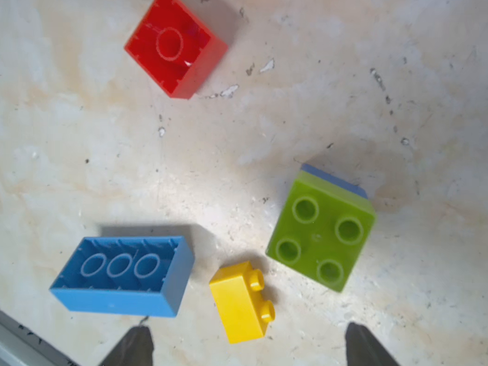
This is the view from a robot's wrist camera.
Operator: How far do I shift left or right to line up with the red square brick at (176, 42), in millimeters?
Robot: left: 34 millimeters
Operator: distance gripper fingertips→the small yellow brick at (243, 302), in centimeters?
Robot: 5.8 centimeters
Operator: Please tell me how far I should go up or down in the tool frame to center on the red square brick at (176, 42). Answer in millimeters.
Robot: up: 67 millimeters
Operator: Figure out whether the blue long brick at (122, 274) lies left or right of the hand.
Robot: left
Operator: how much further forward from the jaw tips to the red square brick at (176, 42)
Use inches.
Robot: 3.3 inches
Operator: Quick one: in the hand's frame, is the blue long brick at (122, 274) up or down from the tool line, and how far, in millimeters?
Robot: down: 30 millimeters
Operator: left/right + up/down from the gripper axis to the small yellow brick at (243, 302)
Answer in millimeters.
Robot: left: 4 millimeters, then down: 39 millimeters
